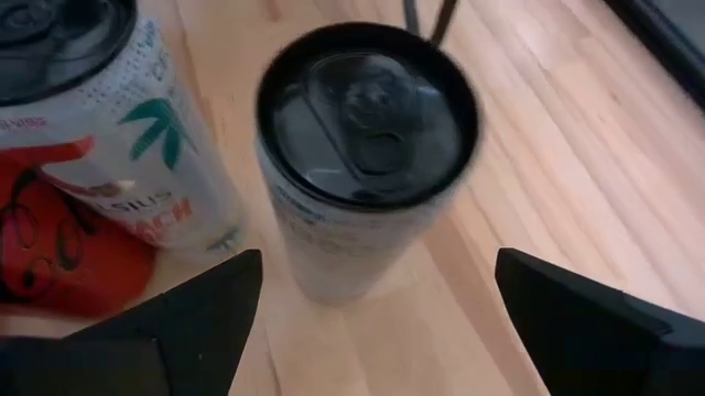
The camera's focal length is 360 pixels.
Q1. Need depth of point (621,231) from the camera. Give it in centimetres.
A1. 24.9

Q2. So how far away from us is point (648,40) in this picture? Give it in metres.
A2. 0.323

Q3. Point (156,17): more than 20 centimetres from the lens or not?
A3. Yes

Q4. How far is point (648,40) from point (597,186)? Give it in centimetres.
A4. 17.4

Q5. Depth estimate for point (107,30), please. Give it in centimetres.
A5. 8.8

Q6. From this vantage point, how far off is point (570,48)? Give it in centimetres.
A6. 31.8

